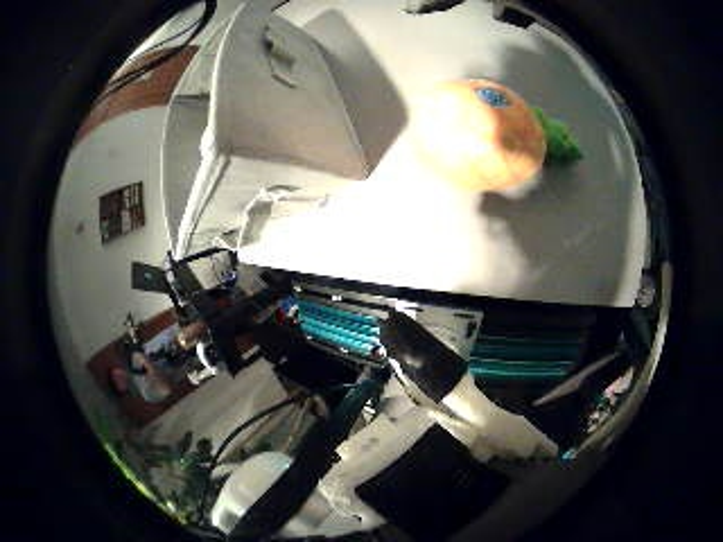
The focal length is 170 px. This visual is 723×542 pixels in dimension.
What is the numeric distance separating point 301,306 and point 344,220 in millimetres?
259

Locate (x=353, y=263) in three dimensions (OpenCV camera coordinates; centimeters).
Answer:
(-0.6, -0.5, 22.7)

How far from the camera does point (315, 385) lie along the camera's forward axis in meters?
1.104

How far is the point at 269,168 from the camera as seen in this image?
0.083 metres

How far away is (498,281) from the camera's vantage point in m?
0.152

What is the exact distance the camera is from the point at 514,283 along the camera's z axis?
14.4 centimetres

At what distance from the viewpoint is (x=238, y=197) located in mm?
99

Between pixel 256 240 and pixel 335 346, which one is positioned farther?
pixel 335 346

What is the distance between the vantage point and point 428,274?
187 millimetres

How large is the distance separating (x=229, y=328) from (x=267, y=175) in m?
0.829

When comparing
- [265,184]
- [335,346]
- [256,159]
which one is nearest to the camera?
[256,159]

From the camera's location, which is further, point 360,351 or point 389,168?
point 360,351

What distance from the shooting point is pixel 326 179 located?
0.458ft

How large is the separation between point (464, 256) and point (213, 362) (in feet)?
3.225

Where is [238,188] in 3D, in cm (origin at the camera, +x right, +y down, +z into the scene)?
(-7.5, -4.9, 8.7)

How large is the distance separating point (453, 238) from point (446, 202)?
0.038 meters

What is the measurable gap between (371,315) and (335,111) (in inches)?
11.79

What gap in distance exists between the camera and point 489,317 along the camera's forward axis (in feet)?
0.673

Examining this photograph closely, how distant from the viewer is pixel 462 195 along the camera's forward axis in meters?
0.145

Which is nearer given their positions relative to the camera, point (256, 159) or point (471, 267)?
point (256, 159)

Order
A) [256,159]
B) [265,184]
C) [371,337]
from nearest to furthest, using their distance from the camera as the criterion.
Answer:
1. [256,159]
2. [265,184]
3. [371,337]

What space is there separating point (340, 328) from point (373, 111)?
1.224 ft

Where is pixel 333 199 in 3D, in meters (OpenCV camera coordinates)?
(-0.032, -0.087, 0.211)
